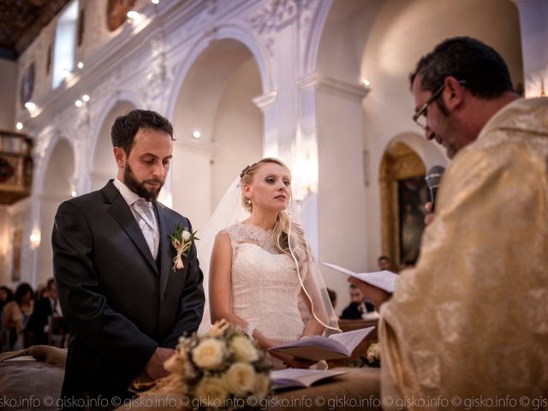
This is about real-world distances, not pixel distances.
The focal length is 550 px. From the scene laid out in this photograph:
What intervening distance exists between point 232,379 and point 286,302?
5.89 ft

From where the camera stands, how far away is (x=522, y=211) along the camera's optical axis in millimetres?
1580

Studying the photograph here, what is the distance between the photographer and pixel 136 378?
2.21 metres

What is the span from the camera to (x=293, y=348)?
2.26 m

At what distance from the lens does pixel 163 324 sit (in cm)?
238

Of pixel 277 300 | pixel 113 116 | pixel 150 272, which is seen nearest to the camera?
pixel 150 272

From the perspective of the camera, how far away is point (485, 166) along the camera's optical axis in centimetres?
161

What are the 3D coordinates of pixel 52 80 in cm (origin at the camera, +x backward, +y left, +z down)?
(-1609, 647, -364)

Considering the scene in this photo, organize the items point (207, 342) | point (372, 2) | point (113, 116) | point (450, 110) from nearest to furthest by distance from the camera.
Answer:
point (207, 342), point (450, 110), point (372, 2), point (113, 116)

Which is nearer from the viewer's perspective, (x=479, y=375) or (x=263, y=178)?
(x=479, y=375)

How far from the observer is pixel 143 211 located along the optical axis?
2570mm

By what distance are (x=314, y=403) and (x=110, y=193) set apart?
1311mm

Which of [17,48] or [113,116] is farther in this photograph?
[17,48]

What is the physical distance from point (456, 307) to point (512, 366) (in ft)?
0.77

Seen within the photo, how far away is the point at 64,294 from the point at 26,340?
6935 millimetres

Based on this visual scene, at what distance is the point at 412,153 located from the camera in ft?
33.0

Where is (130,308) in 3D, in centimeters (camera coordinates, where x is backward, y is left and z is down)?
(-231, 60, 43)

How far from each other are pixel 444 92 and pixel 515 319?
2.51ft

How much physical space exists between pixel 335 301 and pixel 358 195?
5.60 ft

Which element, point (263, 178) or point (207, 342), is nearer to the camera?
point (207, 342)

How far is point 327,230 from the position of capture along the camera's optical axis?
7.32 meters

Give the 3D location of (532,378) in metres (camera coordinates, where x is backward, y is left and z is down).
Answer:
(-1.61, -0.76, 0.51)

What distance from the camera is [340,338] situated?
2570 millimetres
